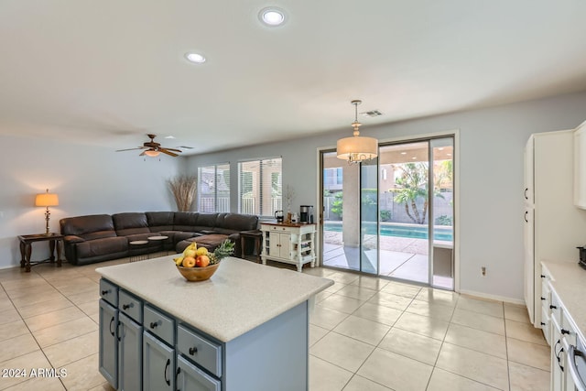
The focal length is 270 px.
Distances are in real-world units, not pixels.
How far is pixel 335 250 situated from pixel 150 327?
175 inches

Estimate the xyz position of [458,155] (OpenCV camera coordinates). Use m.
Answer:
(2.32, -0.56, 3.78)

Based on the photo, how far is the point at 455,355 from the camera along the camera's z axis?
2.39 metres

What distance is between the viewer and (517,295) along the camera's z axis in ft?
11.2

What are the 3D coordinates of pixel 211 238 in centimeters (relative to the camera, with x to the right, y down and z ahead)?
(-174, 92, 577)

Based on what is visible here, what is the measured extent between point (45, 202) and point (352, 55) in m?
6.27

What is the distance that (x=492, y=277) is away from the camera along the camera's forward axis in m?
3.58

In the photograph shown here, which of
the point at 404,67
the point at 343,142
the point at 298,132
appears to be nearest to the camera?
the point at 404,67

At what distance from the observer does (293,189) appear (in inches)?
223

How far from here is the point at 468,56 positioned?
225cm

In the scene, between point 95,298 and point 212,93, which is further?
point 95,298

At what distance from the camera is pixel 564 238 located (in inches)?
98.4

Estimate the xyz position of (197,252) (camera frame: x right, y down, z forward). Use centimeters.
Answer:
(-64, 38, 180)

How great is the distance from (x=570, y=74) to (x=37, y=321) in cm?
613

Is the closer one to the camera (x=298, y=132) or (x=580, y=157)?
(x=580, y=157)

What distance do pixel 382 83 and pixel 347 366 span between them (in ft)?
8.84

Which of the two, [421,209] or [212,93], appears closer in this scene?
[212,93]

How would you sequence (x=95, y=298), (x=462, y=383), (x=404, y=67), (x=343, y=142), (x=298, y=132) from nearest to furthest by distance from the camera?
(x=462, y=383), (x=404, y=67), (x=343, y=142), (x=95, y=298), (x=298, y=132)

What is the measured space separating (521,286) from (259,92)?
158 inches

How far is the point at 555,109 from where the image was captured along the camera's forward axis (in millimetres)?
3160

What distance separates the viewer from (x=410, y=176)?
17.4ft

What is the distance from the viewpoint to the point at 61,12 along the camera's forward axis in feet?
5.56

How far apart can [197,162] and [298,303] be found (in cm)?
705
